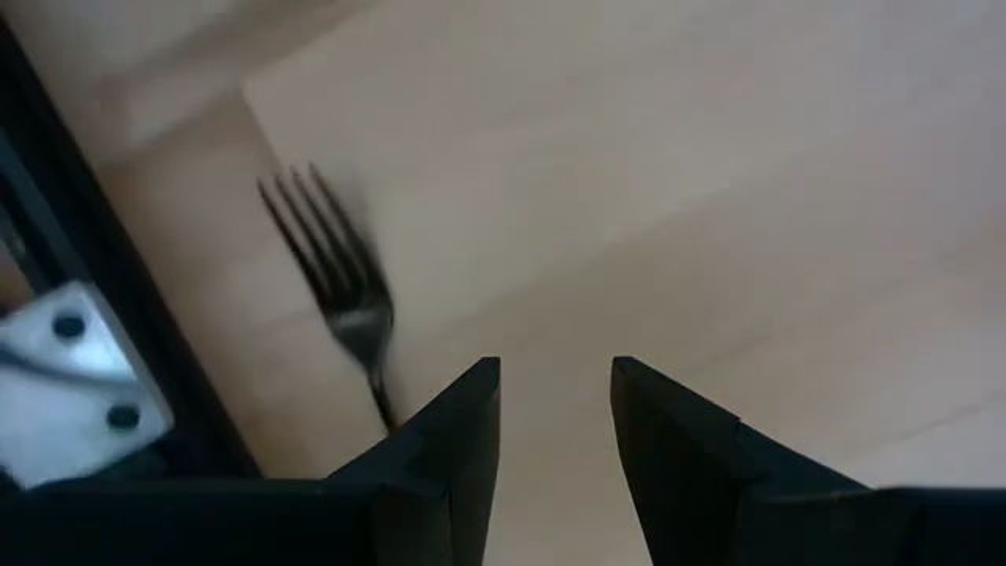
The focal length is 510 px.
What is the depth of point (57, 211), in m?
0.144
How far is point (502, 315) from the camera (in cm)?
15.9
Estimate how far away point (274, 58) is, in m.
0.151
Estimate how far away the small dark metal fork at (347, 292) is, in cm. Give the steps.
Physical size: about 2.3 cm
Endpoints: (319, 307), (383, 274)
Apparent size = sqrt((383 - 319)^2 + (307 - 274)^2) = 72 px
Depth = focal length * physical size / apparent size = 510 * 2.3 / 72 = 16.3 cm
